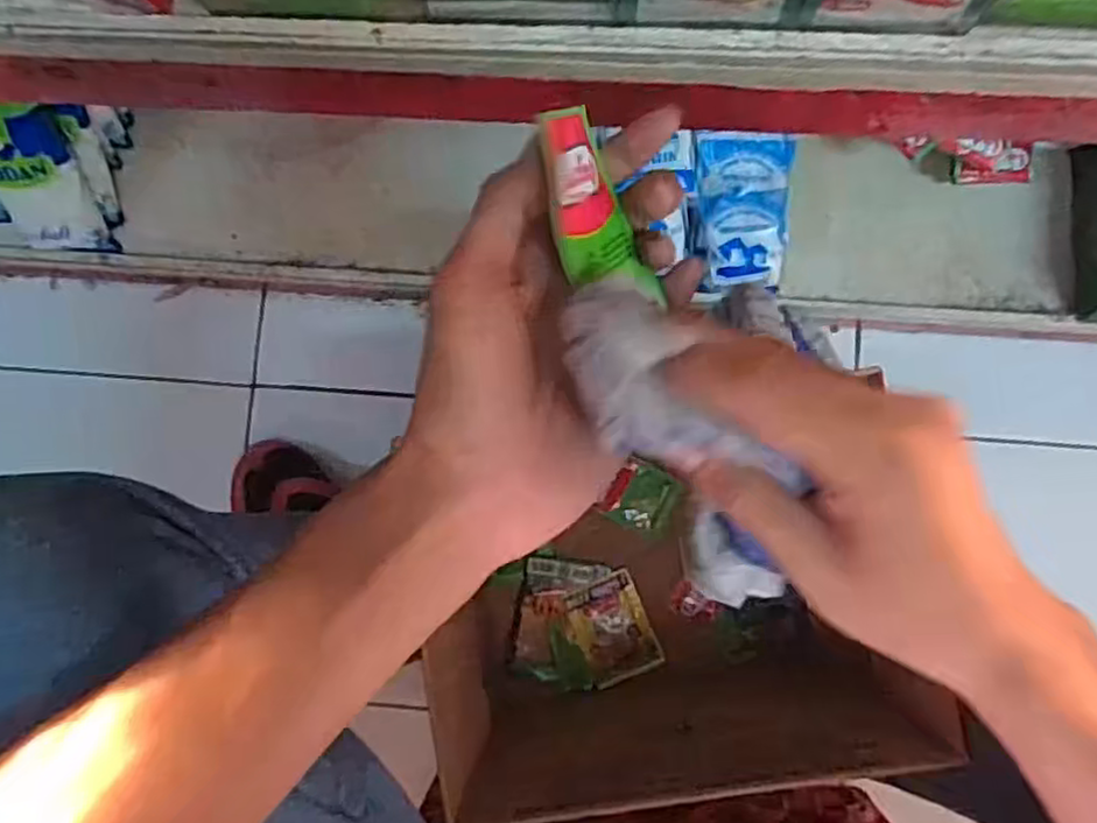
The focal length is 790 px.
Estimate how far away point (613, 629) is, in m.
0.749
